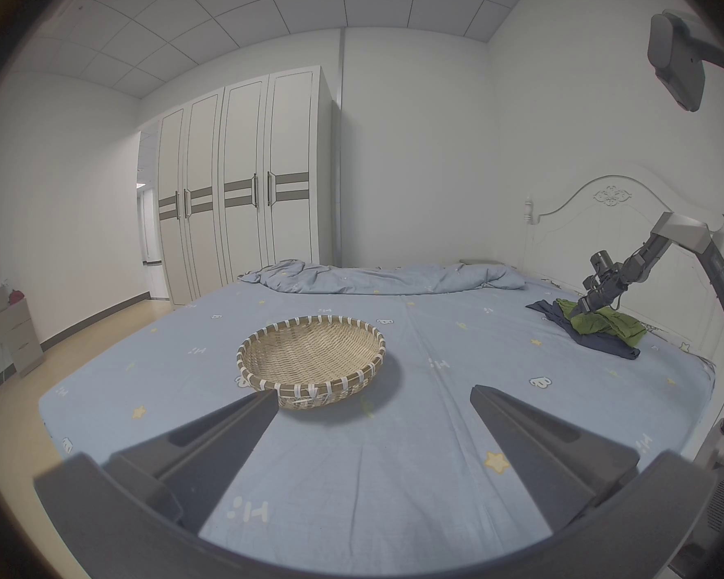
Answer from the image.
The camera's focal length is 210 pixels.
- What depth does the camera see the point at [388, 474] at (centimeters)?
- 21.2 cm
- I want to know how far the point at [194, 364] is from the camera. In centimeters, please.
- 41.6 cm
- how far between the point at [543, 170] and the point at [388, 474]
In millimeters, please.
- 1778 mm
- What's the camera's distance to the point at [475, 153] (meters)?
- 1.593 m
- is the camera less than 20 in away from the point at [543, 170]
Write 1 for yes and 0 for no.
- 0
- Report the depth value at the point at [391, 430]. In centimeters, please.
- 28.1 cm
